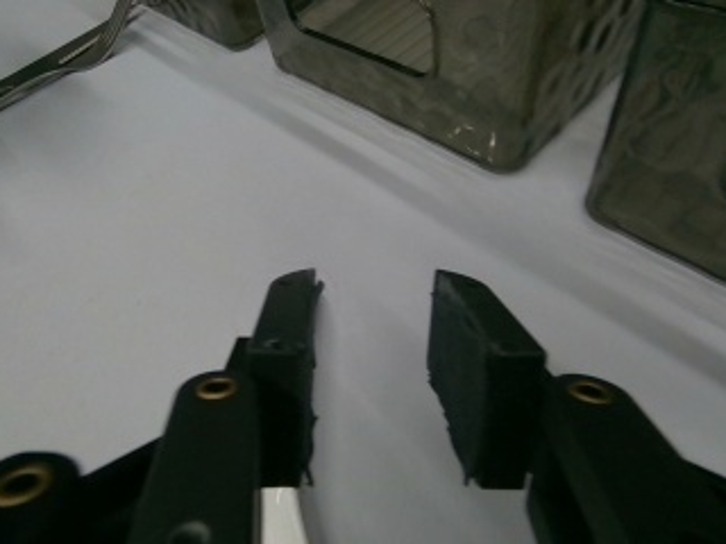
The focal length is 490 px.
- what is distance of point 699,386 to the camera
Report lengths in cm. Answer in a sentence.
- The depth of point 699,386 is 14.0cm.
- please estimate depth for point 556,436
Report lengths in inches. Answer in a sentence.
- The z-distance from the camera to point 556,436 is 2.6in.
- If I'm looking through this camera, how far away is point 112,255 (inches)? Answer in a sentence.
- The camera sees point 112,255 at a depth of 8.0in.
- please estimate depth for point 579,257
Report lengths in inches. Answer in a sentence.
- The distance from the camera to point 579,257 is 6.6in.
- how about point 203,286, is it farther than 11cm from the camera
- yes
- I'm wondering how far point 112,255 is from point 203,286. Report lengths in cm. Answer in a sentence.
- The 3D distance between point 203,286 and point 112,255 comes to 5.1cm.
